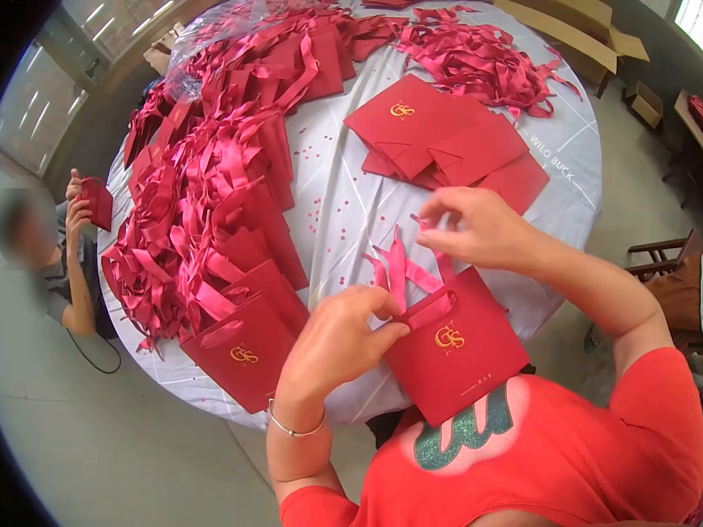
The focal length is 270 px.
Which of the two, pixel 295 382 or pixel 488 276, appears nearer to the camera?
pixel 295 382

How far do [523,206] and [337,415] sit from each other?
36.0 cm

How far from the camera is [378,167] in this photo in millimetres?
353

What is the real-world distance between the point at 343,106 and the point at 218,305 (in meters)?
0.38

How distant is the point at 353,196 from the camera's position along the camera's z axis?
0.36 metres

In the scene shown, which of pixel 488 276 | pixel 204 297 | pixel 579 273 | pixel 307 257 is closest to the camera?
pixel 579 273

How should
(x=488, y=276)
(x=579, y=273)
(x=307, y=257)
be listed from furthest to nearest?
(x=307, y=257)
(x=488, y=276)
(x=579, y=273)

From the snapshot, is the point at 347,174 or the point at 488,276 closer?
the point at 488,276

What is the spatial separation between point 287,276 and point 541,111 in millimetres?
499

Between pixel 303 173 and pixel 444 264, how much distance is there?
244 mm

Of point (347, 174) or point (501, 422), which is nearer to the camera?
point (501, 422)

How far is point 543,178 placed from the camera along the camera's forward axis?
0.31 metres

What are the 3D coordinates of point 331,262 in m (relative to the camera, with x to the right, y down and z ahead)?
(-0.025, -0.001, 0.340)

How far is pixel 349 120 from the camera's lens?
354 mm

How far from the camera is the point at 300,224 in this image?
0.36 m

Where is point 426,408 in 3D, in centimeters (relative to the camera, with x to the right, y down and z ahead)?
(8.0, 16.3, 26.3)

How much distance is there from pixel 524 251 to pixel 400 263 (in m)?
0.15

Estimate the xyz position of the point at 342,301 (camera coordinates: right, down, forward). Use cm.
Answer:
(-0.7, 3.1, 22.1)

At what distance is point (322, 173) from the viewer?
38.3 centimetres

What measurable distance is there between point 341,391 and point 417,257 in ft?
0.62

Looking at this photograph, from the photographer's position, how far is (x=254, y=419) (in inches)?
12.20

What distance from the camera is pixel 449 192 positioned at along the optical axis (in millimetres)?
242

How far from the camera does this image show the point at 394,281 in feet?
1.01
